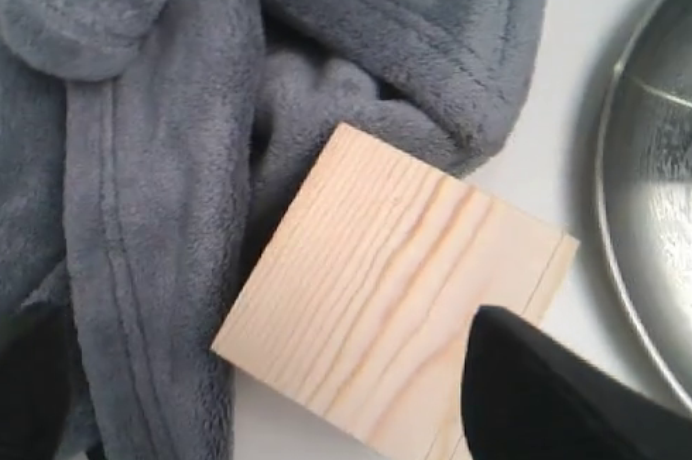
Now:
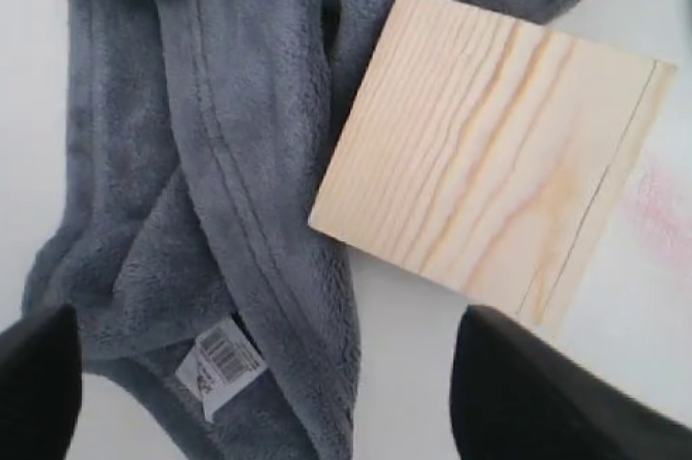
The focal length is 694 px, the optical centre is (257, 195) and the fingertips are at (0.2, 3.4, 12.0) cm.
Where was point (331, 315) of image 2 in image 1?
[207, 458]
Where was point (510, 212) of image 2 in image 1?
[422, 360]
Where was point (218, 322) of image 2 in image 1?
[70, 457]
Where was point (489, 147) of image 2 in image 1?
[408, 290]
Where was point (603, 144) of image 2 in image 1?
[513, 301]
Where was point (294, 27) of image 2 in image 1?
[224, 140]
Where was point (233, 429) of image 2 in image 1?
out of view
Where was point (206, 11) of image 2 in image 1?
[124, 108]
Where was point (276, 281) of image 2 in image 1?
[152, 412]
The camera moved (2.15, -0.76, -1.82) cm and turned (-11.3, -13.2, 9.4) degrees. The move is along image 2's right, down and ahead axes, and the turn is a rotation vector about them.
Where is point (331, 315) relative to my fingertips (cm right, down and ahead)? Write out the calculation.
In image 1: (207, 458)
Lens distortion: small
Without the rotation = (207, 458) rotated by (11.3, 13.2, -9.4) degrees = (397, 305)
Shift in x = 397 − 331 = 66 px
Pixels from centre = 397 − 257 = 140 px
Depth = (focal length × move right − pixels from centre × move ahead) ÷ shift = (694 × 2.15 − 140 × (-1.82)) ÷ 66 = (1492.1 − (-254.8)) ÷ 66 = 1746.9 ÷ 66 = 26.5 cm
Right of the camera = (x − centre x) × depth ÷ focal length = (331 − 257) × 26.5 ÷ 694 = 2.8 cm
Down from the camera = (y − centre y) × depth ÷ focal length = (315 − 195) × 26.5 ÷ 694 = 4.6 cm
Offset = (right, down, depth) − fingertips = (2.8, 4.6, 26.5) − (0.2, 3.4, 12.0) = (2.6, 1.2, 14.5) cm
Would the fingertips close on that exact spot? no
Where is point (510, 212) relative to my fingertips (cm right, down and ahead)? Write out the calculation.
In image 1: (422, 360)
Lens distortion: small
Without the rotation = (422, 360) rotated by (11.3, 13.2, -9.4) degrees = (613, 184)
Shift in x = 613 − 510 = 103 px
Pixels from centre = 613 − 257 = 356 px
Depth = (focal length × move right − pixels from centre × move ahead) ÷ shift = (694 × 2.15 − 356 × (-1.82)) ÷ 103 = (1492.1 − (-647.92)) ÷ 103 = 2140.02 ÷ 103 = 20.8 cm
Right of the camera = (x − centre x) × depth ÷ focal length = (510 − 257) × 20.8 ÷ 694 = 7.6 cm
Down from the camera = (y − centre y) × depth ÷ focal length = (212 − 195) × 20.8 ÷ 694 = 0.5 cm
Offset = (right, down, depth) − fingertips = (7.6, 0.5, 20.8) − (0.2, 3.4, 12.0) = (7.4, -2.9, 8.8) cm
Would the fingertips close on that exact spot? no
